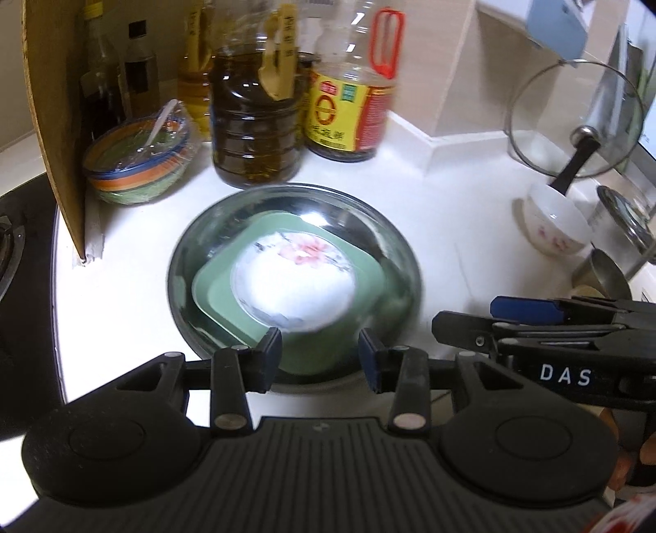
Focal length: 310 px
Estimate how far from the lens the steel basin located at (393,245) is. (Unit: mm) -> 279 mm.
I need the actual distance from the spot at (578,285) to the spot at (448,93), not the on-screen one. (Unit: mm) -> 321 mm.
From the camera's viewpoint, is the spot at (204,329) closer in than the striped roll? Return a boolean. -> No striped roll visible.
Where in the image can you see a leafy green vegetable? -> Not found.
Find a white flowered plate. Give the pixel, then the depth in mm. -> (295,282), 267 mm
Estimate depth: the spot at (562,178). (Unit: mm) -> 453 mm.
